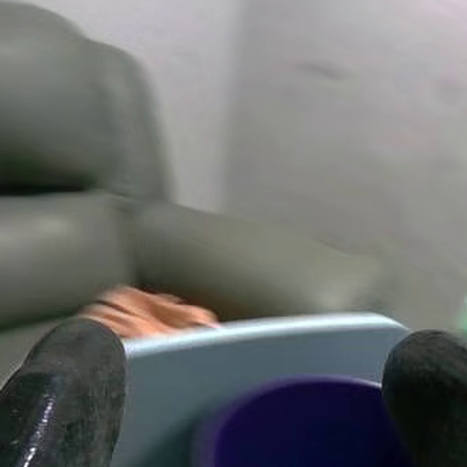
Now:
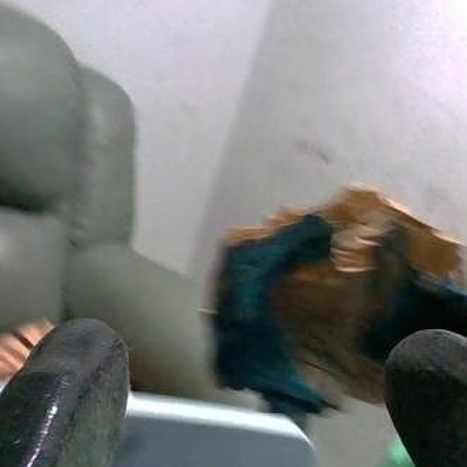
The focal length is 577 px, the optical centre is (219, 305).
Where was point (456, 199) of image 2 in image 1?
out of view
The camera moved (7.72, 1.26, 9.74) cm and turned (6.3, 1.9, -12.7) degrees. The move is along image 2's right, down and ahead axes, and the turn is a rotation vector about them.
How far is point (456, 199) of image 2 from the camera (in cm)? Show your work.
Same point in image 1: out of view, so can't triangulate
Depth ≈ 105.5 cm
